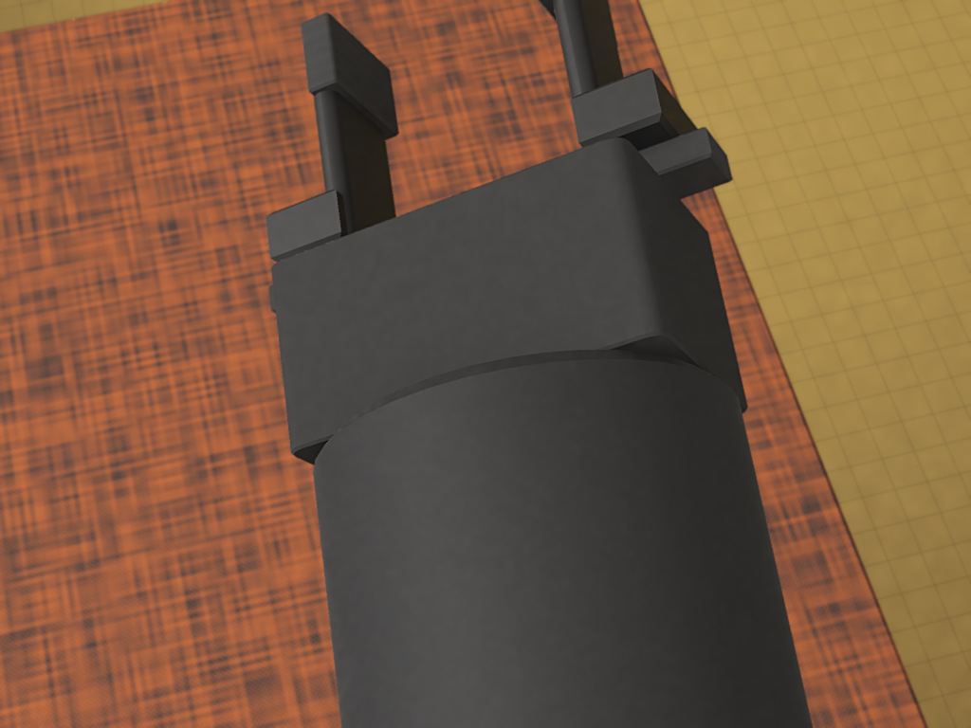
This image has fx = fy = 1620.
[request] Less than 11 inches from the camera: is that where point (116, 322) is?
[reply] no
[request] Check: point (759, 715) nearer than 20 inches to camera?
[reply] yes
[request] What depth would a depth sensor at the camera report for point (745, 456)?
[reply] 10.3 inches
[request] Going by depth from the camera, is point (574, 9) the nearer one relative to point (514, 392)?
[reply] no
